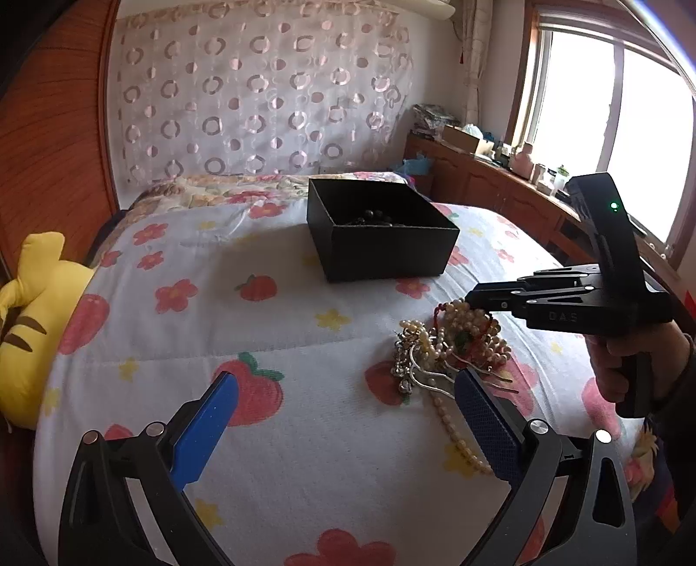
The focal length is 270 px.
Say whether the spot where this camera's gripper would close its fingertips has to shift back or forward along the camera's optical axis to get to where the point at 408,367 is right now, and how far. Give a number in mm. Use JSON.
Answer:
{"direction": "forward", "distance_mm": 40}

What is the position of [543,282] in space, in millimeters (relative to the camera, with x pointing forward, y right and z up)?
(193, 176, 12)

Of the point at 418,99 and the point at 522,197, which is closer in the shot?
the point at 522,197

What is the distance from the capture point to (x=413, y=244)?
23.4 centimetres

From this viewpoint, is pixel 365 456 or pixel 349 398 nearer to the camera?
pixel 365 456

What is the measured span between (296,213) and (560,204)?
1.421 metres

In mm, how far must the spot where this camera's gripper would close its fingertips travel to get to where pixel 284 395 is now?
53

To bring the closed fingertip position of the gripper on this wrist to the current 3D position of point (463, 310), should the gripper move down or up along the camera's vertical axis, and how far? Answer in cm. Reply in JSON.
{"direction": "up", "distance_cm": 2.3}

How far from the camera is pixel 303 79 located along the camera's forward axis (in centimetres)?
145.5

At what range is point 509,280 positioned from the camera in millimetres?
291

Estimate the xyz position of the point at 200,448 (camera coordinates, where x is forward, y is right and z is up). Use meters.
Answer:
(0.068, -0.048, -0.050)

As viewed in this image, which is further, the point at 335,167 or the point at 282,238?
the point at 335,167

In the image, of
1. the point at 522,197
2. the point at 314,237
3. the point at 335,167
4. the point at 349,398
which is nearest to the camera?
the point at 349,398

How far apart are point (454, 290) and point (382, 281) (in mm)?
76

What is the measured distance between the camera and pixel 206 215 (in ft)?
1.052

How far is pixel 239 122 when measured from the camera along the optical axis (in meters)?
1.522

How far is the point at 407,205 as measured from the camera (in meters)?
0.322

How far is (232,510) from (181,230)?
313 mm

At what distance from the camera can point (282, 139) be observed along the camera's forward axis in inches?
68.38

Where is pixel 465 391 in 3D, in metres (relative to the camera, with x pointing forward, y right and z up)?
(0.097, 0.048, -0.039)

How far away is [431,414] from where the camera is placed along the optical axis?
0.156 meters

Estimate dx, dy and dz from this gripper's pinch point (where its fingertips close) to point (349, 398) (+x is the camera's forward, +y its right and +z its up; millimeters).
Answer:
(29, 1, -29)

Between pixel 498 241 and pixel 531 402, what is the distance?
288mm

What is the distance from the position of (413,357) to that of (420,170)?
1934 millimetres

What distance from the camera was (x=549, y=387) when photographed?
0.174 meters

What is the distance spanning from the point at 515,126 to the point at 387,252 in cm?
206.7

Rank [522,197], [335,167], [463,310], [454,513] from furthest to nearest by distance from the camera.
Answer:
[335,167], [522,197], [463,310], [454,513]
